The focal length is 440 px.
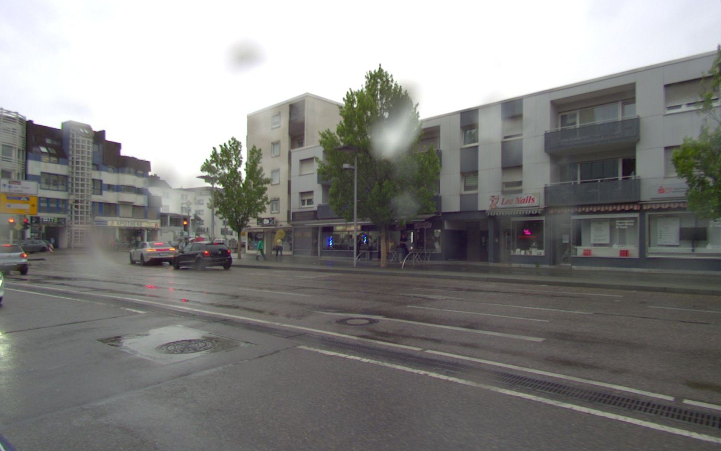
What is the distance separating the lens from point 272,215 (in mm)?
43311

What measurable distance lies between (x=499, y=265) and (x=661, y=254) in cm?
793

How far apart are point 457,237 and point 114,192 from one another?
61395 mm

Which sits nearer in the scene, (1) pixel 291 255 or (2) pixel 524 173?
(2) pixel 524 173

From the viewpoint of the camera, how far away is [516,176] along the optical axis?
2465cm

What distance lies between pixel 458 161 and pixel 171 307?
20.8 m

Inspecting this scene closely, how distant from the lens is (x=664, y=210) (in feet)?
64.9

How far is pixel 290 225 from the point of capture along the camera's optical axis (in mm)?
38110

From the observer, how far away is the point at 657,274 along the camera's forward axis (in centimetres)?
1988

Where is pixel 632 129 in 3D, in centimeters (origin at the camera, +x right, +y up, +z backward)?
(1250, 428, -2054)

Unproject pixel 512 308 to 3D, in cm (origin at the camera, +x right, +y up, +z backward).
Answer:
(336, -178, -974)

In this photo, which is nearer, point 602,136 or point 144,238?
point 602,136

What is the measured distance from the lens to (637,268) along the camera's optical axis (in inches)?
803

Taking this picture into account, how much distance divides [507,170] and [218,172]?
22003 millimetres

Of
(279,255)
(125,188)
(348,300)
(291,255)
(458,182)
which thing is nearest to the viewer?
(348,300)

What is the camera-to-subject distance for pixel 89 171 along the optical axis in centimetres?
6408

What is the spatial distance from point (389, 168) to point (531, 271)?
9.17 meters

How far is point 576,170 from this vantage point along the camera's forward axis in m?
26.4

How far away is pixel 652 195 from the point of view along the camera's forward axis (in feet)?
65.7

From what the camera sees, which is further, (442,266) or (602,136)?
(442,266)

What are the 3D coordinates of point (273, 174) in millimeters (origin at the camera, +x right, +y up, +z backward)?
(-8696, 4915, -43253)

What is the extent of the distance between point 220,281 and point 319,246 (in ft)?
63.2

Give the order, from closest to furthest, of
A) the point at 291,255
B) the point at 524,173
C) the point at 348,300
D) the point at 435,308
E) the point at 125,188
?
the point at 435,308 → the point at 348,300 → the point at 524,173 → the point at 291,255 → the point at 125,188
